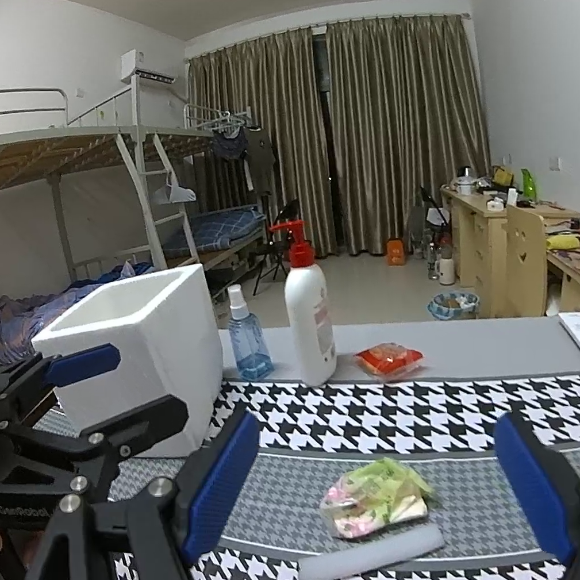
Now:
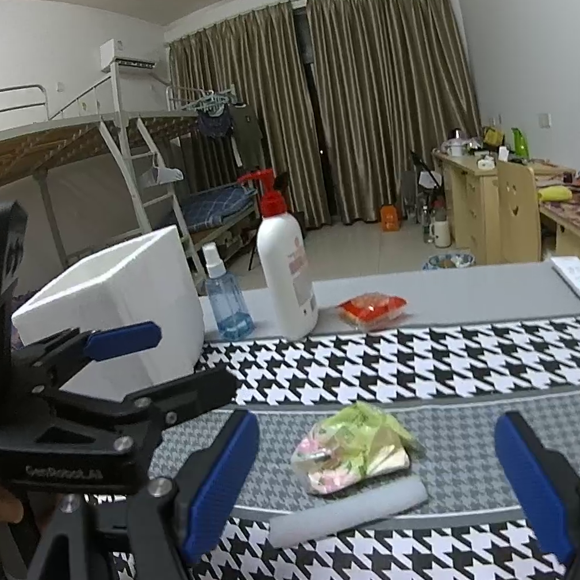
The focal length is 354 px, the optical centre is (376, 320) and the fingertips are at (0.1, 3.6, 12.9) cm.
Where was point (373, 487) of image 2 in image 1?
[394, 533]
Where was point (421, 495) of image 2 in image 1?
[437, 541]
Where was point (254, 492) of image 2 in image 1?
[281, 533]
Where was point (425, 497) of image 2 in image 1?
[441, 543]
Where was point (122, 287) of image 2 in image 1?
[154, 329]
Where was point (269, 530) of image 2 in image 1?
[297, 569]
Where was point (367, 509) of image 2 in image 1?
[389, 552]
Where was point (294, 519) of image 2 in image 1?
[321, 560]
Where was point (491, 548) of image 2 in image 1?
out of view
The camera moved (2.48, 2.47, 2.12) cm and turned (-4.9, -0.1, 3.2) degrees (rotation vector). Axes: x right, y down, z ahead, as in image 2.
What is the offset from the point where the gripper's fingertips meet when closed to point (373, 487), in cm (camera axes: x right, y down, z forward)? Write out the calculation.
Match in image 1: (394, 533)
Lens distortion: too large to triangulate
Depth by eye ≈ 22.8 cm
Right of the camera ≈ -0.2 cm
Down from the camera ≈ 11.7 cm
From the fingertips = (right, down, depth) - fingertips = (-0.2, 11.7, 22.8) - (0.1, 3.6, 12.9) = (-0.3, 8.1, 9.9) cm
Would closing now pinch that exact spot? no
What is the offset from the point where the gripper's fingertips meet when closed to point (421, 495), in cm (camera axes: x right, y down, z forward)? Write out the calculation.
Match in image 1: (437, 541)
Lens distortion: too large to triangulate
Depth by eye ≈ 20.9 cm
Right of the camera ≈ 2.9 cm
Down from the camera ≈ 11.4 cm
From the fingertips = (right, down, depth) - fingertips = (2.9, 11.4, 20.9) - (0.1, 3.6, 12.9) = (2.8, 7.8, 8.0) cm
Would closing now pinch that exact spot? no
